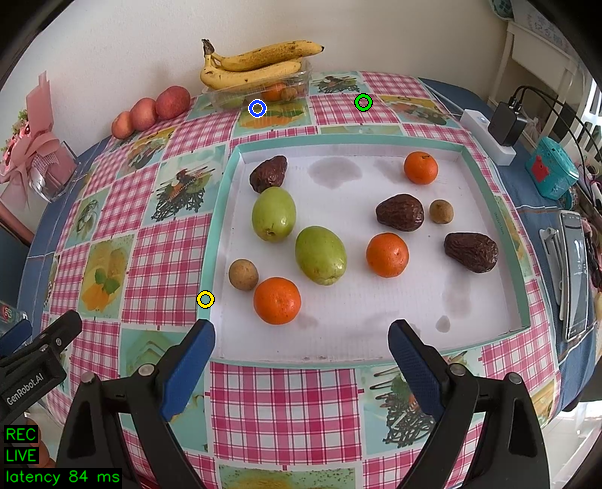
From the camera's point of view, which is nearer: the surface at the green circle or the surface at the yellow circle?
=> the surface at the yellow circle
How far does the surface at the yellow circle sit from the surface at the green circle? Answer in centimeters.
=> 35.8 centimeters
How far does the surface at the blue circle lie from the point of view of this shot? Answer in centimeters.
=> 32.0 centimeters
